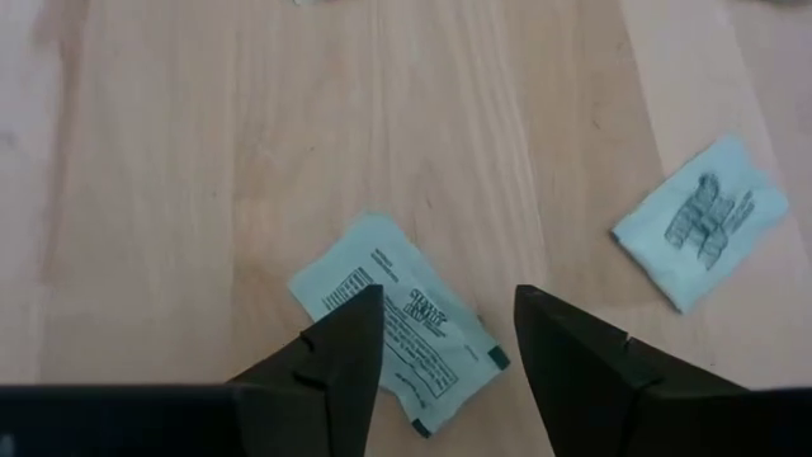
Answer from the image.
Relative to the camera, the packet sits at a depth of 12 cm.
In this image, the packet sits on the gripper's left.
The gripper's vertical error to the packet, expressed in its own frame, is 1 cm down.
